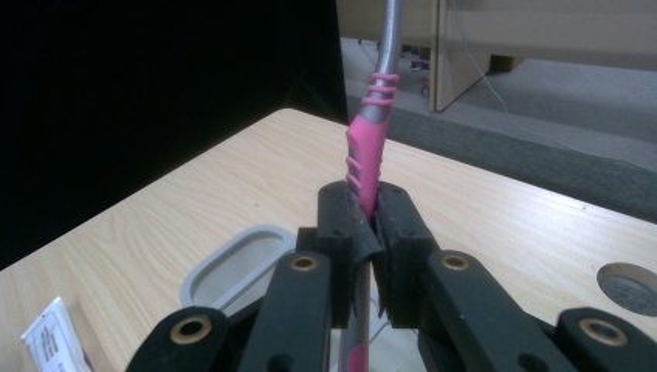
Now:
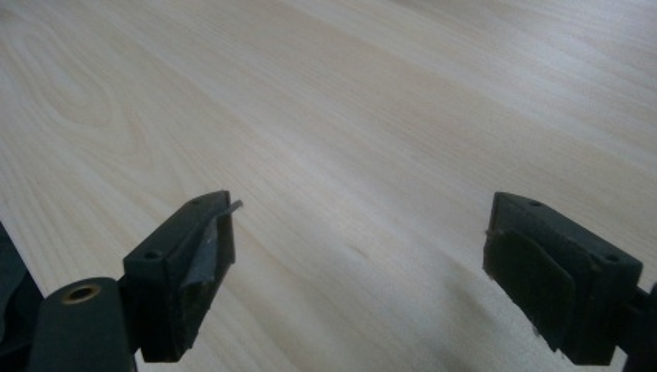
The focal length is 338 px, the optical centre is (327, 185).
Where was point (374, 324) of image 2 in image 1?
out of view
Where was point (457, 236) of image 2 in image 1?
out of view
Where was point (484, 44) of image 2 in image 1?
out of view
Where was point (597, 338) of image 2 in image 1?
on the gripper
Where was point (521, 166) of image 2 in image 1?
out of view
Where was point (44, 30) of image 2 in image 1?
out of view
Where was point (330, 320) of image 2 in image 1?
out of view
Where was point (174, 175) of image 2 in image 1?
out of view
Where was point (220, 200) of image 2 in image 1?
on the gripper
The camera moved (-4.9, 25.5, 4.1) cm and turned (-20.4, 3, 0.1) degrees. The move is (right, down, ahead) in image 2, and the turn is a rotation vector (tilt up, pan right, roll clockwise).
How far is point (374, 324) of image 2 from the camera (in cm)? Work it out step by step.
In image 1: out of view, so can't triangulate
Estimated depth ≈ 11.8 cm
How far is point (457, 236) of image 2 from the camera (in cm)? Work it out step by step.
In image 1: out of view, so can't triangulate
Estimated depth ≈ 12.9 cm
